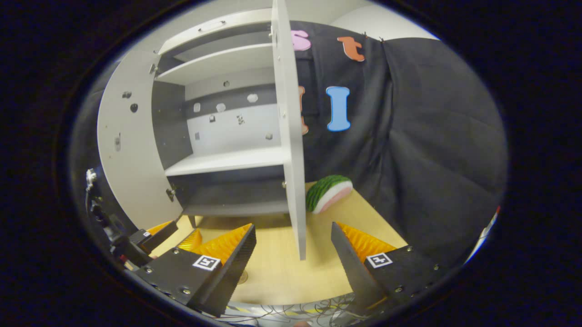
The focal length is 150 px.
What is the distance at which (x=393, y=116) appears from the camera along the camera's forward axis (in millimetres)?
755

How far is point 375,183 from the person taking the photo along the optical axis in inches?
42.09

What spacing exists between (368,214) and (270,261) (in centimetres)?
49.7

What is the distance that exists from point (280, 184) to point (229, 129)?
40.9 cm

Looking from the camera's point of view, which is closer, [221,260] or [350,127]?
[221,260]

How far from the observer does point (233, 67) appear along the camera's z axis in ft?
1.55

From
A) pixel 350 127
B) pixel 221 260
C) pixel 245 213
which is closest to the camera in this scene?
pixel 221 260

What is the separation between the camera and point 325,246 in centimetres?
46.4

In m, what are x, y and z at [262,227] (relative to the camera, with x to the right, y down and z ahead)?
(-0.133, 0.311, 0.597)

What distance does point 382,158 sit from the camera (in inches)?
37.78

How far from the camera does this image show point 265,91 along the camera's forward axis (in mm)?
614

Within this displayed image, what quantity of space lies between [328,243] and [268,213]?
0.27 m

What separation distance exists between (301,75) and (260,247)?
96.9 cm

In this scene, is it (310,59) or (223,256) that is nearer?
(223,256)

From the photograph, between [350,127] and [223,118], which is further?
[350,127]

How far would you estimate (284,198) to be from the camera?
1.984 ft

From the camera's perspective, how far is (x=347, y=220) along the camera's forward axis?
580mm

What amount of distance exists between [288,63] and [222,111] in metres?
0.63

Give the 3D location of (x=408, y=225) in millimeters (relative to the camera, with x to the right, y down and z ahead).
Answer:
(869, 488, 730)

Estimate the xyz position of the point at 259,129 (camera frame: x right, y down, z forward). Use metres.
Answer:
(-0.157, -0.214, 0.689)

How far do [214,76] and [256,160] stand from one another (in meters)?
0.58

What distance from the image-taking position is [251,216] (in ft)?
2.21

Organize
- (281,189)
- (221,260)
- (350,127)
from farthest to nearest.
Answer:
1. (350,127)
2. (281,189)
3. (221,260)
